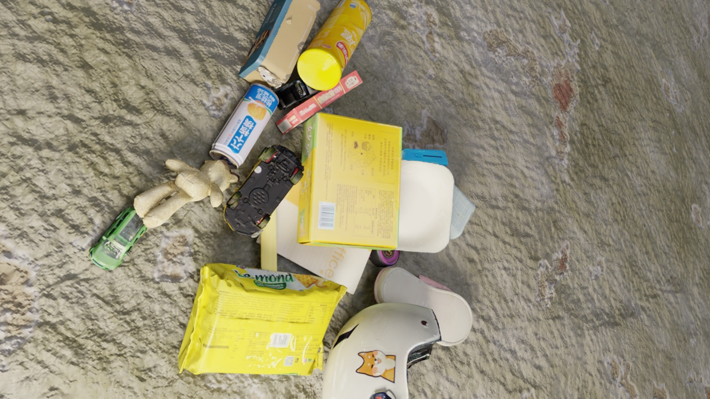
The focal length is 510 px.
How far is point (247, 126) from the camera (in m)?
0.769
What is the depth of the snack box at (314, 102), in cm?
86.7
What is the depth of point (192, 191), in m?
0.688
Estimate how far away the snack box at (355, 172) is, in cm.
83.9
